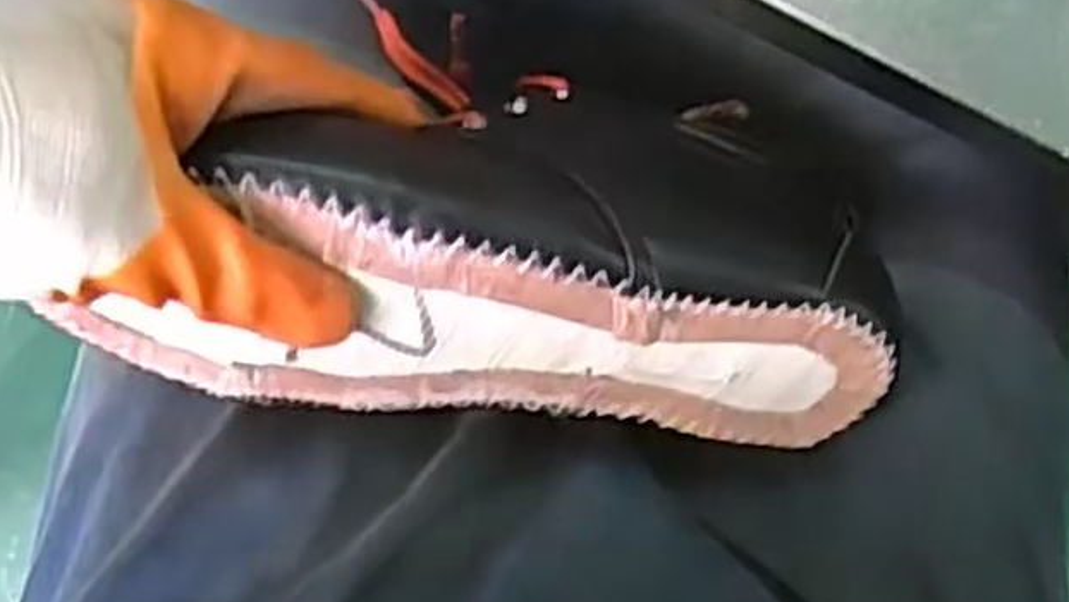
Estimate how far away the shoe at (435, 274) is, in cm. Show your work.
Edge pixels: (31, 306), (893, 383)
Actual size parallel to the image plane ≈ 26.8 cm
Size in pixels = sqrt((893 - 31)^2 + (383 - 306)^2) = 865 px
Focal length ≈ 1210 px
Distance = focal length * actual size / size in pixels = 1210 * 26.8 / 865 = 37.5 cm
